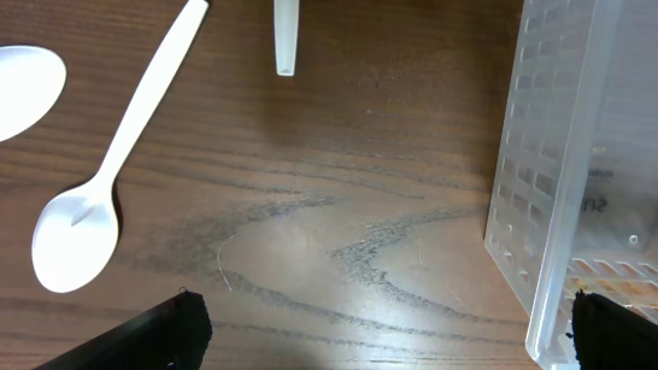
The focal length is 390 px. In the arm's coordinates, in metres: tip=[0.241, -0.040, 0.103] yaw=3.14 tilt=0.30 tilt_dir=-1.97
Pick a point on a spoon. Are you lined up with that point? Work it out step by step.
Spoon: at (30, 66)
Spot straight below the gripper: (359, 200)
Error right in the image ≈ -0.151 m
Error up in the image ≈ 0.066 m
Image right, in the arm's axes = (cos(yaw), sin(yaw)) = (cos(3.14), sin(3.14)) = (-1.000, 0.002)
Image up, in the arm's axes = (-sin(yaw), cos(yaw)) = (-0.002, -1.000)
Move = error right × image right + error up × image up = -0.151 × (-1.000, 0.002) + 0.066 × (-0.002, -1.000) = (0.151, -0.066) m
New position = tip + move = (0.241, -0.040) + (0.151, -0.066) = (0.392, -0.106) m
Length of the move = √(0.151² + (-0.066)²) = 0.165 m
Lined up (within 0.02 m)? 0.165 ≥ 0.02, so no
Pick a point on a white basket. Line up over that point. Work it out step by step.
White basket: at (628, 219)
Spot straight below the gripper: (359, 200)
Error right in the image ≈ 0.155 m
Error up in the image ≈ -0.014 m
Image right, in the arm's axes = (cos(yaw), sin(yaw)) = (cos(3.14), sin(3.14)) = (-1.000, 0.002)
Image up, in the arm's axes = (-sin(yaw), cos(yaw)) = (-0.002, -1.000)
Move = error right × image right + error up × image up = 0.155 × (-1.000, 0.002) + (-0.014) × (-0.002, -1.000) = (-0.155, 0.014) m
New position = tip + move = (0.241, -0.040) + (-0.155, 0.014) = (0.086, -0.026) m
Length of the move = √((-0.155)² + 0.014²) = 0.156 m
Lined up before the move (within 0.02 m)? 0.156 ≥ 0.02, so no
